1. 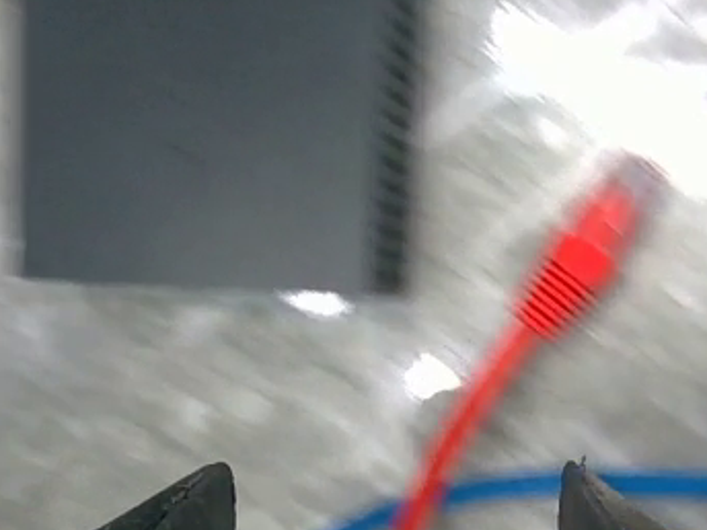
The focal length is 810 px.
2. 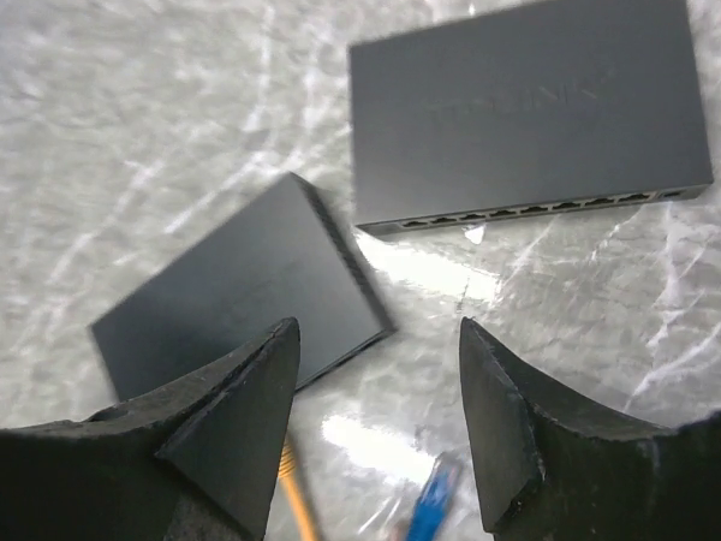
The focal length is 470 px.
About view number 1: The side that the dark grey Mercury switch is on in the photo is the left.
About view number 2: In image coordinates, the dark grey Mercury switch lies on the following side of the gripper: right.
